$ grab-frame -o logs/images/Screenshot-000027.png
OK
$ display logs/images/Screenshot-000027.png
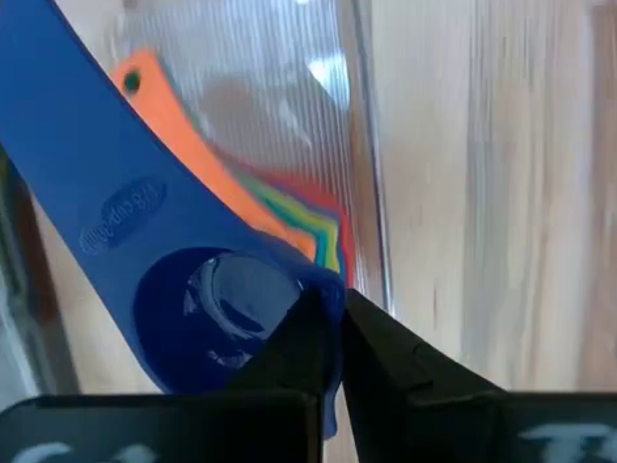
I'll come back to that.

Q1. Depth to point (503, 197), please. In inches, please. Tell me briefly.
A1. Roughly 8.3 inches.

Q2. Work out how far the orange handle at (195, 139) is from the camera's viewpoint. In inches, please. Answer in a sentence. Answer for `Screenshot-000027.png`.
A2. The camera is 9.3 inches from the orange handle at (195, 139).

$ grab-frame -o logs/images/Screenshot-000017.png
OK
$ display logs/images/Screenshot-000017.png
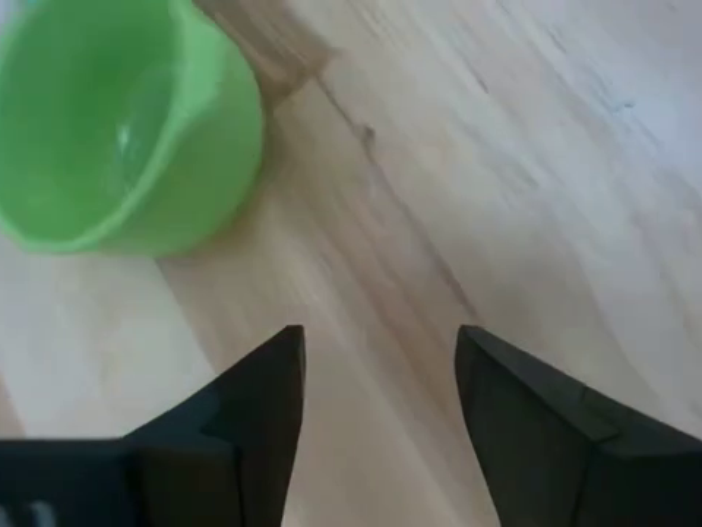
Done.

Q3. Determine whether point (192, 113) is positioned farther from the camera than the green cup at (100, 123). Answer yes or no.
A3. No.

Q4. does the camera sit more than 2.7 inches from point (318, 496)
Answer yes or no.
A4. Yes.

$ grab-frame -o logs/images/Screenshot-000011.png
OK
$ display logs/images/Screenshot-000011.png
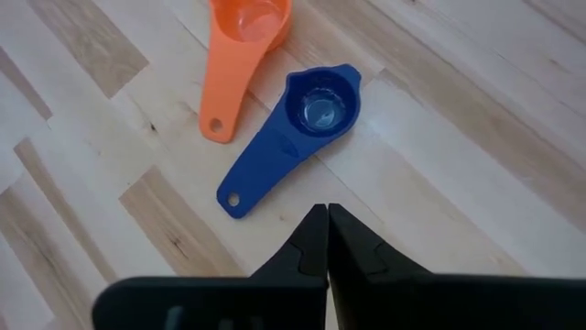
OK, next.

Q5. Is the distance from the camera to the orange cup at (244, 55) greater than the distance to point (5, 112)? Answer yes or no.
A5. No.

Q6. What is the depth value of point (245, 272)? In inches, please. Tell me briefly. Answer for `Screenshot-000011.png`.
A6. 8.2 inches.

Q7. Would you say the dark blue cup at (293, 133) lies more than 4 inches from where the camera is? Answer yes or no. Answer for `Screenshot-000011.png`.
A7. Yes.

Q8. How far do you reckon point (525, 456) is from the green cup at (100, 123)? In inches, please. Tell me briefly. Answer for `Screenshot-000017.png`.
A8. Just about 5.9 inches.

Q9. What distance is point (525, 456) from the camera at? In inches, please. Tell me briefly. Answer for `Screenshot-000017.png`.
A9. Close to 2.9 inches.

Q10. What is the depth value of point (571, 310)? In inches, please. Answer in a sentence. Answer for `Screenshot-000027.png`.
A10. Point (571, 310) sits about 8.6 inches away.

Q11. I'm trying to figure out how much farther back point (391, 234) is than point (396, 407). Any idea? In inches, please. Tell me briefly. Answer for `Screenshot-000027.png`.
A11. Something like 6.6 inches.

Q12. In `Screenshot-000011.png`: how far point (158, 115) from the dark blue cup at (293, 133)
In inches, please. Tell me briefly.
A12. Roughly 4.6 inches.

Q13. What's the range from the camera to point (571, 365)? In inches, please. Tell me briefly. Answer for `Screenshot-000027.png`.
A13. Roughly 8.9 inches.

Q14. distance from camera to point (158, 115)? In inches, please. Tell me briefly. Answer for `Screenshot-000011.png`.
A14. Around 9.5 inches.

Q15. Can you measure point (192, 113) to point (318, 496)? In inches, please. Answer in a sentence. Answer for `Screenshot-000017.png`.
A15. They're about 4.2 inches apart.

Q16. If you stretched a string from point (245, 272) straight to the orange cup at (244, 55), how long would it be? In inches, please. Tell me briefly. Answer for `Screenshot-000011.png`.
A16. ~6.0 inches

